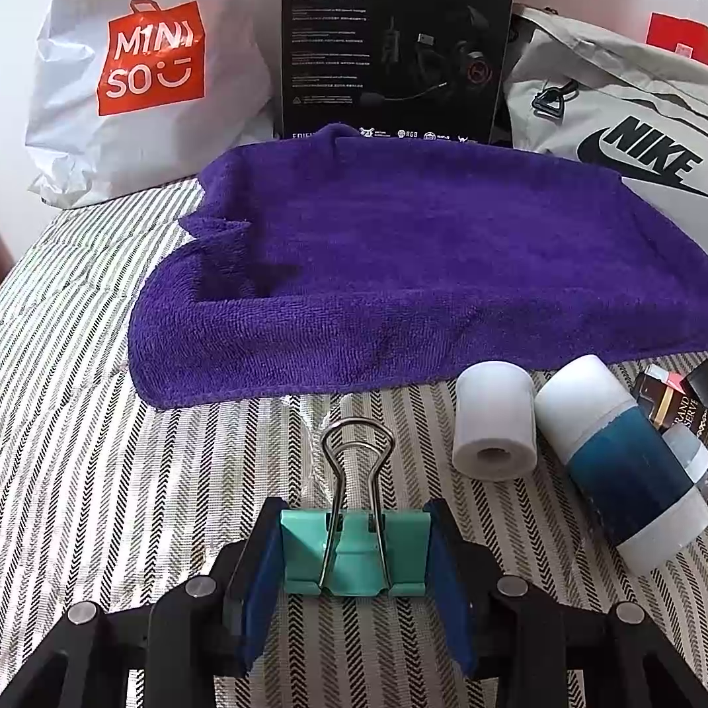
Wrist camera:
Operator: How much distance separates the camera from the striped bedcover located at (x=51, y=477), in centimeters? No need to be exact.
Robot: 12
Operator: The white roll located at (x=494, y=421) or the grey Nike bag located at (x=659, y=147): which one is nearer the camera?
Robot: white roll
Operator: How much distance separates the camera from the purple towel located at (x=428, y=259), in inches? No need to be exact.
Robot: 8
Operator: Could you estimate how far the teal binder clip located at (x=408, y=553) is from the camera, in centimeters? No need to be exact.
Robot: 10
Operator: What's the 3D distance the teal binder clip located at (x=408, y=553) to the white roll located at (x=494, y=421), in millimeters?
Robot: 48
